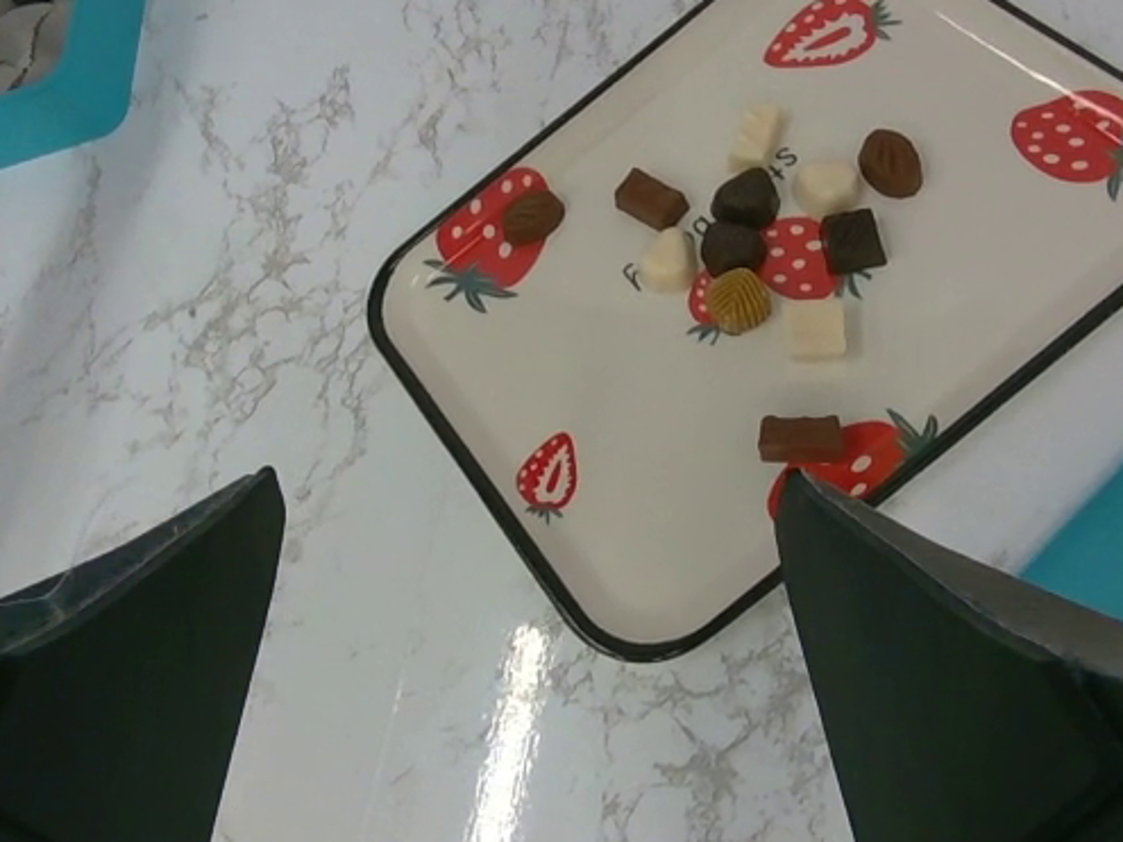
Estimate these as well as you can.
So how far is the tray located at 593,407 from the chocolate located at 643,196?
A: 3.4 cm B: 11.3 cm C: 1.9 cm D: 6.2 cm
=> B
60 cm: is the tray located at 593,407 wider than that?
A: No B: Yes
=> A
